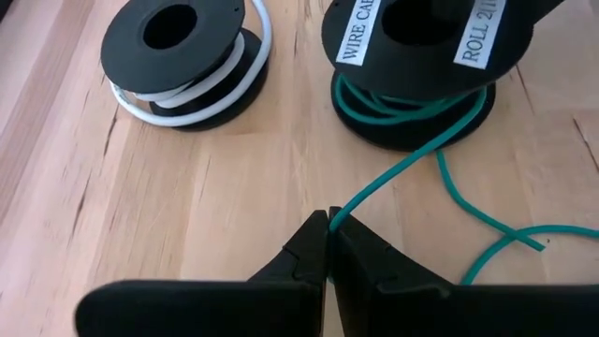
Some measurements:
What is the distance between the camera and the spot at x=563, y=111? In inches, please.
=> 4.6
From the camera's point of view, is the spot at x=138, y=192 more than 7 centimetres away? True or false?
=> true
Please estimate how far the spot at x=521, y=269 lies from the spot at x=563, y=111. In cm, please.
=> 6.5
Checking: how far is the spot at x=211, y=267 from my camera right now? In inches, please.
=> 4.8
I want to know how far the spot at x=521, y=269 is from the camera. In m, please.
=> 0.100
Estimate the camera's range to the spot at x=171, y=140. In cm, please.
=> 15.0
